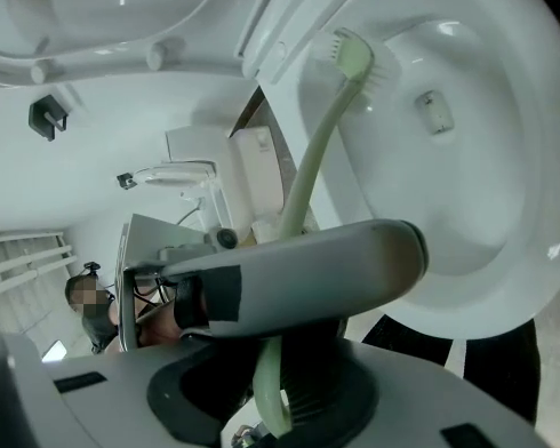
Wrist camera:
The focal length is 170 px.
Prompt: hey which is further back, the surface at (270, 186) or the surface at (359, 162)
Options: the surface at (359, 162) | the surface at (270, 186)
Response: the surface at (270, 186)

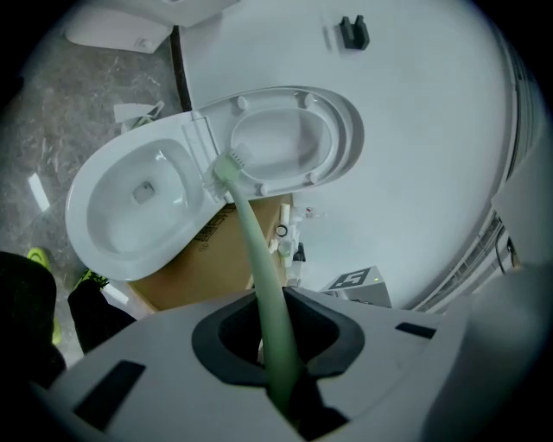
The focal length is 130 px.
Prompt: hey which is further back, the surface at (352, 124) or the surface at (306, 226)
Options: the surface at (306, 226) | the surface at (352, 124)
Response: the surface at (306, 226)

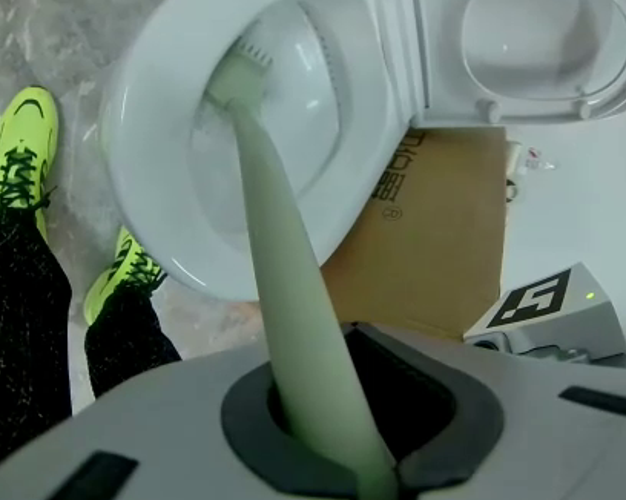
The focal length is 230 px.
Prompt: hey which is further back, the surface at (238, 256) or the surface at (470, 114)
Options: the surface at (470, 114) | the surface at (238, 256)
Response: the surface at (470, 114)

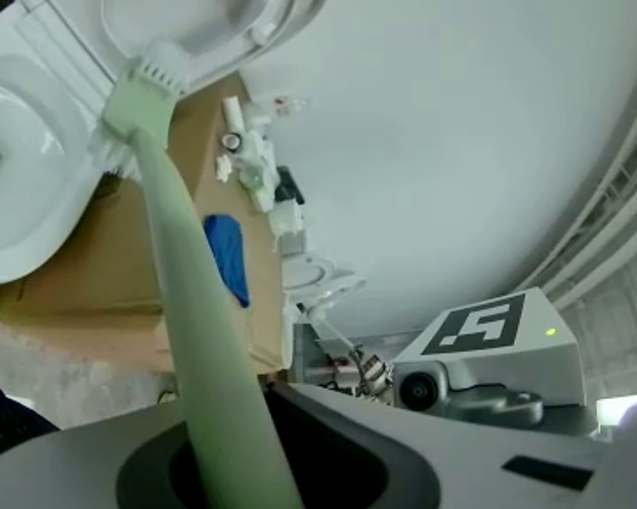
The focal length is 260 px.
Prompt: hey which is further back, the surface at (48, 289) or the surface at (466, 264)
Options: the surface at (48, 289) | the surface at (466, 264)
Response: the surface at (466, 264)

